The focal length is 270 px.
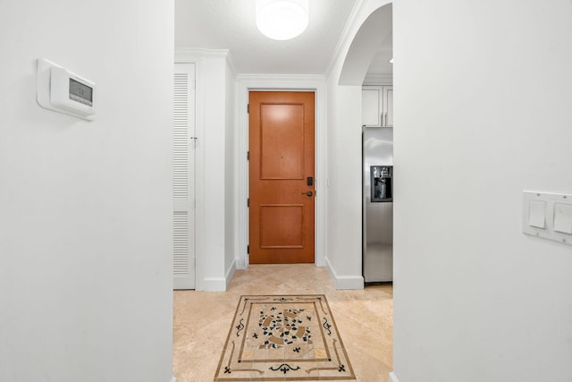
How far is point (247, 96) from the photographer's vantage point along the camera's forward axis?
11.6 ft

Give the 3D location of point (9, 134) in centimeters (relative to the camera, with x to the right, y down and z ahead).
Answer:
(-57, -12, 56)

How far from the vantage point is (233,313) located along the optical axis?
7.59 ft

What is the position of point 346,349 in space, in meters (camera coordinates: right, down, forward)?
(0.40, 1.05, 1.81)

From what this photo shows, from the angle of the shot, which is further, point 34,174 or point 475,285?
point 475,285

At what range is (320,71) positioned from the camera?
11.0ft

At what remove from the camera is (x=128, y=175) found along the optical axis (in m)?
1.00

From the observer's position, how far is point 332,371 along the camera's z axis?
62.7 inches

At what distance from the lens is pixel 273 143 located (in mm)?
3584

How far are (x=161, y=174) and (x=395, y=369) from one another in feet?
5.12

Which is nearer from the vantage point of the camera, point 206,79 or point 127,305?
point 127,305

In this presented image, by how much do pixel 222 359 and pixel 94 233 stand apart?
51.3 inches

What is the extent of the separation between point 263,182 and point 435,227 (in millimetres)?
2675

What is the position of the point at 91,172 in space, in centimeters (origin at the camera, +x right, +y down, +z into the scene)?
(-58, -6, 81)

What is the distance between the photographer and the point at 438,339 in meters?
1.06

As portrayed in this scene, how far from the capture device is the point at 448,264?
1.00 meters

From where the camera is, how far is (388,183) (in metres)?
2.89

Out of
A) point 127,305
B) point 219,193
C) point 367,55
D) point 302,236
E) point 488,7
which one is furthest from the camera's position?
point 302,236

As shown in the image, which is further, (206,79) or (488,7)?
(206,79)

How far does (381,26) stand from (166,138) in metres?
1.72

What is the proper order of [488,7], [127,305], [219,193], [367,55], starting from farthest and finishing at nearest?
[219,193]
[367,55]
[127,305]
[488,7]

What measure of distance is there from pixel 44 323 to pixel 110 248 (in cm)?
28

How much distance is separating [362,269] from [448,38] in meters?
2.41
